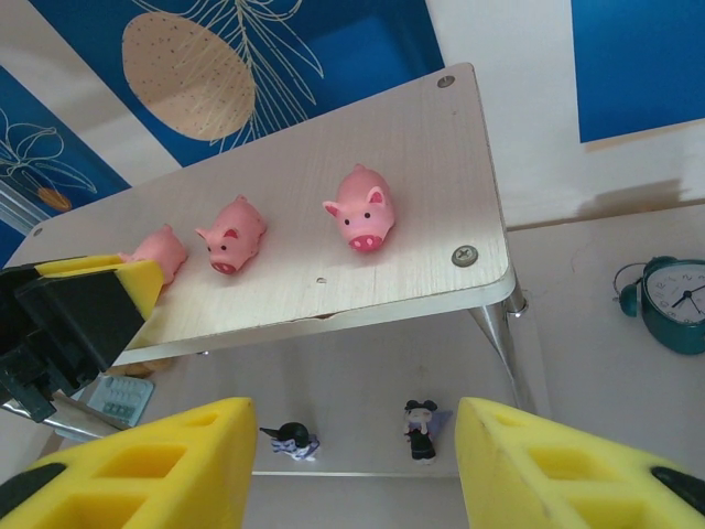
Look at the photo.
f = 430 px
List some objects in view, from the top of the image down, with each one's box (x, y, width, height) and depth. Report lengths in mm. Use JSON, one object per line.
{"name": "pink toy pig", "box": [323, 164, 71, 87], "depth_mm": 219}
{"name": "pink toy pig", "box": [196, 195, 71, 79], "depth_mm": 259}
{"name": "teal alarm clock", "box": [619, 257, 86, 98], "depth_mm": 443}
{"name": "small anime figurine", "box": [404, 400, 49, 65], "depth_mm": 419}
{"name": "small anime figurine", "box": [259, 422, 62, 39], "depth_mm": 452}

